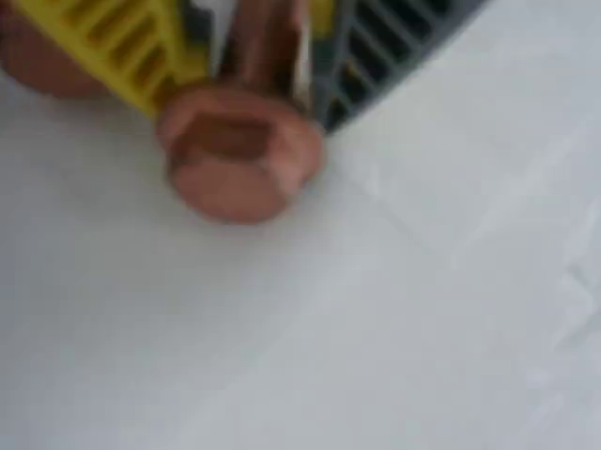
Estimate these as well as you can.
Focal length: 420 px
Give the depth of the point at (37, 111) relative to the camera. 12.4 centimeters
What depth does the camera see the point at (156, 150) at? 12.8 centimeters
Check whether the distance from the camera to the point at (556, 158) exceeds 30 centimeters. Answer yes or no. No
dist the point at (556, 158) to the point at (156, 150)? 12.4 centimeters
Depth reading at the point at (559, 162)? 13.5 centimeters
Estimate the distance that separates the point at (559, 162) and the point at (37, 111). 15.9 centimeters
